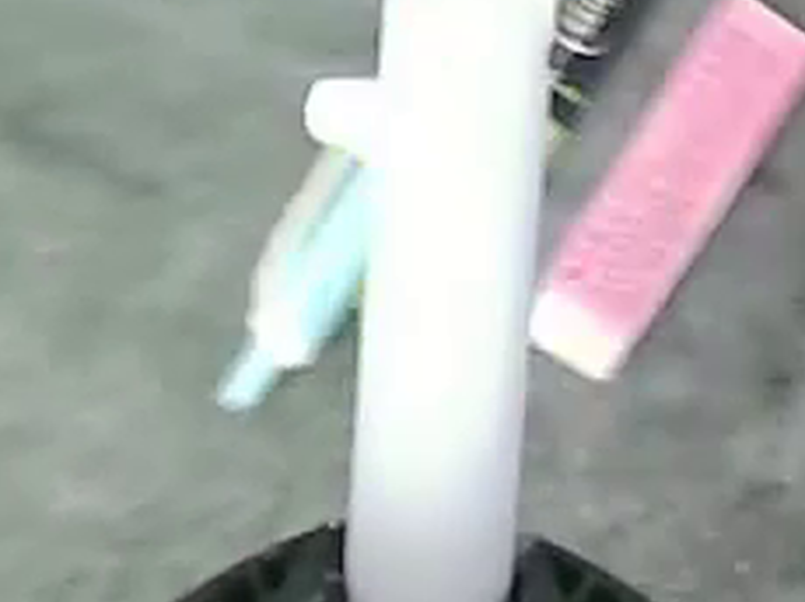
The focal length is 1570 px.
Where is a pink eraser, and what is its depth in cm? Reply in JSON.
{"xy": [726, 99], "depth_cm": 22.7}
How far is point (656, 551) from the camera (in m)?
0.245
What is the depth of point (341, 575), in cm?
12.9
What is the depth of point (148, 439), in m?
0.234
